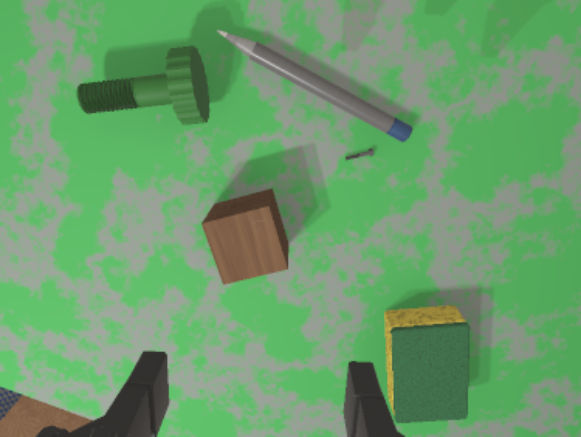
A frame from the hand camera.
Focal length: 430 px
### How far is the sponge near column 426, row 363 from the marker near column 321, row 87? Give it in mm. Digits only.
221

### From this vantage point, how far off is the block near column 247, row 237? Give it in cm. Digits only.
28.5

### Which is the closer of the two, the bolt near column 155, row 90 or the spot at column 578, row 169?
bolt near column 155, row 90

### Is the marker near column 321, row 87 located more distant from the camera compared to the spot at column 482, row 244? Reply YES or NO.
NO

